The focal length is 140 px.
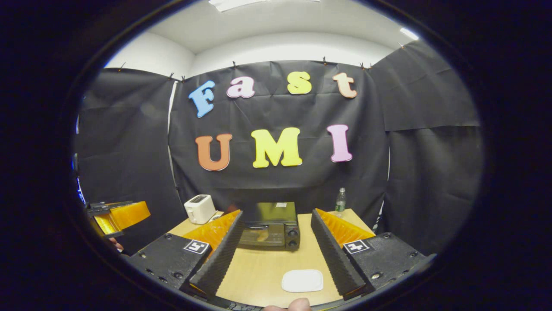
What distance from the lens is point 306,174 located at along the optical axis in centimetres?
97.3

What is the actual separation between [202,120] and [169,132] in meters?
0.328

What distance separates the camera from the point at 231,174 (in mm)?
997

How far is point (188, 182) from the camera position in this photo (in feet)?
3.176

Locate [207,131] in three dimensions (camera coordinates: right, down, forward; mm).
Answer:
(-552, -242, 980)

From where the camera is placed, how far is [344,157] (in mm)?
940

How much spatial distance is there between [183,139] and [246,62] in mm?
958

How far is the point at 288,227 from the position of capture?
1.561ft

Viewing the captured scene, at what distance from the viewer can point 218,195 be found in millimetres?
984

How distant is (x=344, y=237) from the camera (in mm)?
83

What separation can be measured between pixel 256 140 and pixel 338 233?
96.0cm

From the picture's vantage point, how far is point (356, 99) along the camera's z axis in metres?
0.922

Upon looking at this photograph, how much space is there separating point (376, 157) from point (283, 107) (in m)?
0.878

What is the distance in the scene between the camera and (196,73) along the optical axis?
3.125 ft

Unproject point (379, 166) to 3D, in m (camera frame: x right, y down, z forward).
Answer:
(0.838, 0.067, 0.899)

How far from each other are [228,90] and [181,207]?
1.169m

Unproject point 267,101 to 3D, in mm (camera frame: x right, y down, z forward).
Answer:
(-71, -502, 987)

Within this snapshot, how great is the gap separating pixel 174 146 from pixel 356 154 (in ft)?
4.802
